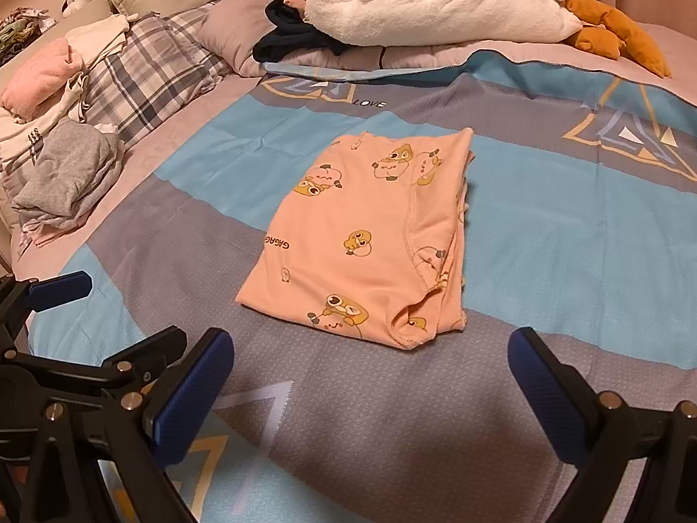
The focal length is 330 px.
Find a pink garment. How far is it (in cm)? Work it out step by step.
Location: (362, 255)
Endpoints: (267, 231), (464, 240)
Size in pixels = √((464 − 267)² + (240 − 231)²) = 197 px
Real size ≈ 16.1 cm
Depth = focal length × real size / size in pixels = 330 × 16.1 / 197 = 27.0 cm
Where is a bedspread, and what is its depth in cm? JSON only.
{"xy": [632, 221], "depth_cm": 25.6}
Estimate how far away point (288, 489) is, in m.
0.153
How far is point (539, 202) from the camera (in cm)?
29.5
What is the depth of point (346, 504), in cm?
14.5
